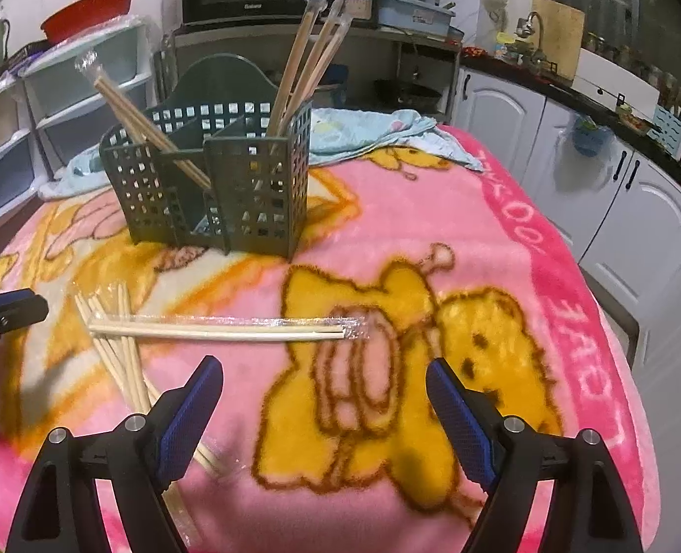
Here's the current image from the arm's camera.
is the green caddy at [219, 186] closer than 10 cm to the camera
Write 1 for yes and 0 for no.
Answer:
0
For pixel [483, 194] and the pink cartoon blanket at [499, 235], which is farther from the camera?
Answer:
pixel [483, 194]
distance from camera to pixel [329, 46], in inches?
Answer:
6.9 in
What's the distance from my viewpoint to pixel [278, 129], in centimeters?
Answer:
18.0 cm
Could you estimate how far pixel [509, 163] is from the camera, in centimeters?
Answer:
111.4 cm
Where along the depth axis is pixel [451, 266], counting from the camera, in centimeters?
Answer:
24.6 cm
